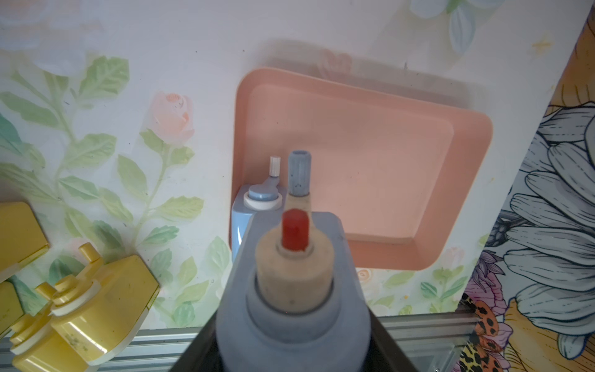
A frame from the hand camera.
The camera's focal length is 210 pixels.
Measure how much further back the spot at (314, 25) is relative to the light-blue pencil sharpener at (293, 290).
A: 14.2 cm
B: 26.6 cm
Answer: A
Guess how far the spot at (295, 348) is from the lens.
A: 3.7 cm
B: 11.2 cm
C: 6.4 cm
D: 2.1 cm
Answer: C
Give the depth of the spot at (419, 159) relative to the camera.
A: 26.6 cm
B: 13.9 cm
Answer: A
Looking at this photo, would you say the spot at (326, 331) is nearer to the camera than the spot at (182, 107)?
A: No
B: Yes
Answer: B
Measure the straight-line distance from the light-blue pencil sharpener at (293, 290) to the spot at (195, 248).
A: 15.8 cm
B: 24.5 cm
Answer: B
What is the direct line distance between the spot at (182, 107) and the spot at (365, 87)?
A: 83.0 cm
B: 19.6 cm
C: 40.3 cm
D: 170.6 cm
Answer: B
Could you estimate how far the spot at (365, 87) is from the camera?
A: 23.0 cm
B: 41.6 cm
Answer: A
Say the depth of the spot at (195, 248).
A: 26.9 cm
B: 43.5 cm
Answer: A
